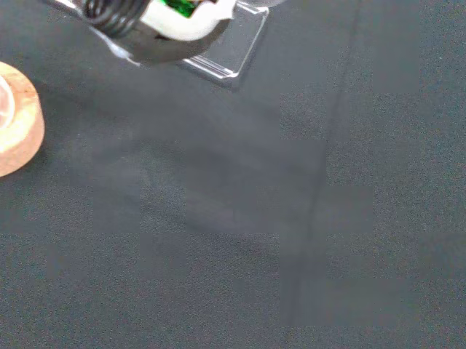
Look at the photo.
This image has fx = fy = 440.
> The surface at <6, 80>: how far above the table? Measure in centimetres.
3 cm
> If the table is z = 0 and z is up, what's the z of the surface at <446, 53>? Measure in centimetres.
0 cm
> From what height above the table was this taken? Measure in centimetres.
29 cm
